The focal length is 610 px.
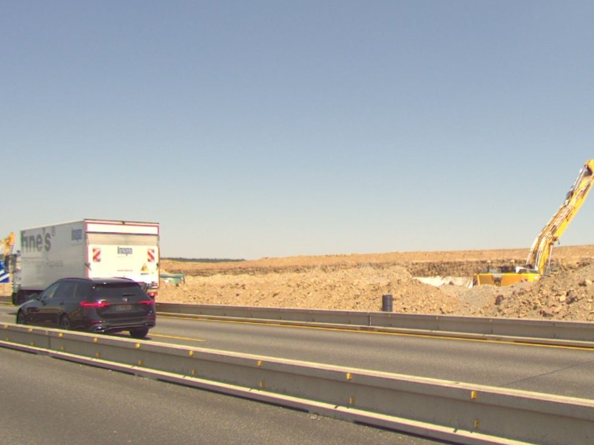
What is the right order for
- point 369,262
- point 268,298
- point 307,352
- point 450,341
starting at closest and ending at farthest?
point 307,352 < point 450,341 < point 268,298 < point 369,262

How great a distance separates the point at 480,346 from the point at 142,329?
22.8ft

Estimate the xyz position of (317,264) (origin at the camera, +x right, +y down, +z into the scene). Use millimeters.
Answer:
(2250, 4178, 61804)

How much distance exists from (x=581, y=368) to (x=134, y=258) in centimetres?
1599

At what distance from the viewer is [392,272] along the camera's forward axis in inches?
2071

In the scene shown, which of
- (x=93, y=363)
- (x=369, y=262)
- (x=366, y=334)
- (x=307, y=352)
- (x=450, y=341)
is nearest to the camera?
(x=93, y=363)

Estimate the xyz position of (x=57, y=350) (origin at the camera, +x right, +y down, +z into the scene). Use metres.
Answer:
(-4.33, 2.32, 11.97)

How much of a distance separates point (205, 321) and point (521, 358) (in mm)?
13453

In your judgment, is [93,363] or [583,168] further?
[583,168]

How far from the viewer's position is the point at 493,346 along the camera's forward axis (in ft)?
39.0

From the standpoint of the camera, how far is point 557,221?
99.4 feet

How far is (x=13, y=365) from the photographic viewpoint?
37.4ft

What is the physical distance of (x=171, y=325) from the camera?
13648 millimetres

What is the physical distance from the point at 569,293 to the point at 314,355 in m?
9.64

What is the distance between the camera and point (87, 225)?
2119 centimetres

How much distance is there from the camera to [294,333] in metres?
16.0

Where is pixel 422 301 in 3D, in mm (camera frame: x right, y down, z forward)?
(4619, 2836, 21923)

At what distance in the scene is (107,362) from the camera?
405 inches

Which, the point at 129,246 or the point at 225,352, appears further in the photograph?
the point at 129,246

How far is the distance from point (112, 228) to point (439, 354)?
44.0ft

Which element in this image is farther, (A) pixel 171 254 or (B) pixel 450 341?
(A) pixel 171 254

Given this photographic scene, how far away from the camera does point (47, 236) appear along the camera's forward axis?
24050 millimetres

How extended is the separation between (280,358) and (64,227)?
564 inches
